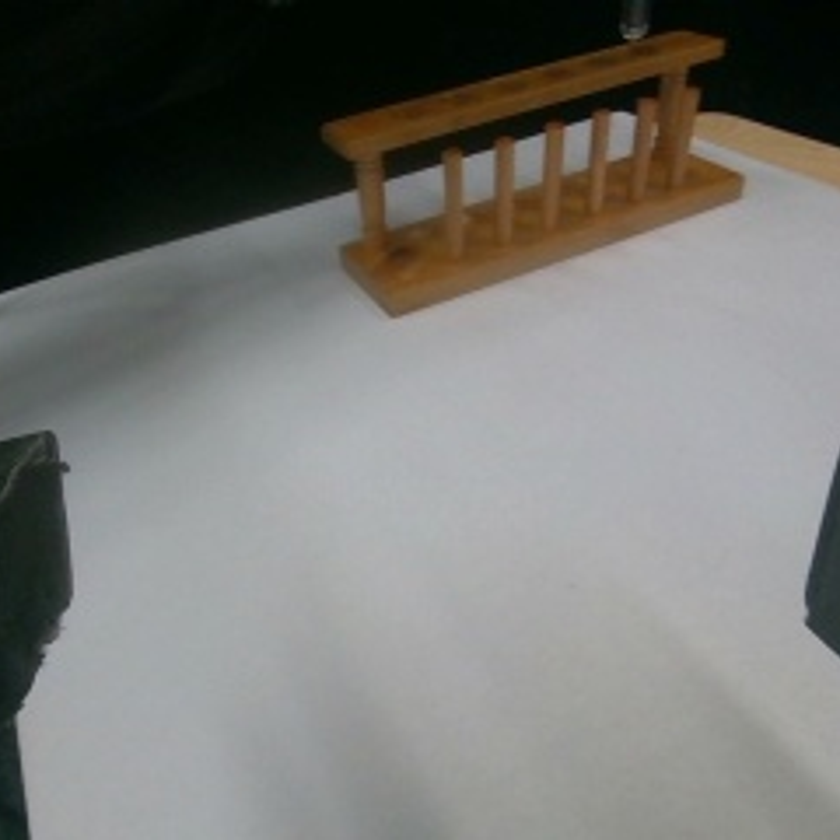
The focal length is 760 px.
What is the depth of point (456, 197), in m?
0.39
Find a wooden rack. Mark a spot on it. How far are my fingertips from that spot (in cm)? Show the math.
Where the fingertips would meet: pixel (419, 478), depth ≈ 11.2 cm
Wooden rack: pixel (418, 264), depth ≈ 41.4 cm
Ahead = object depth − fingertip depth = 41.4 − 11.2 = 30.2 cm
Right of the fingertips ≈ 2.4 cm
Down from the fingertips ≈ -9.4 cm
Straight-line distance = √(ahead² + right² + down²) = √(30.2² + 2.4² + (-9.4)²) = 31.7 cm
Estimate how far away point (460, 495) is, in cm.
29.5
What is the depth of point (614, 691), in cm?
22.5
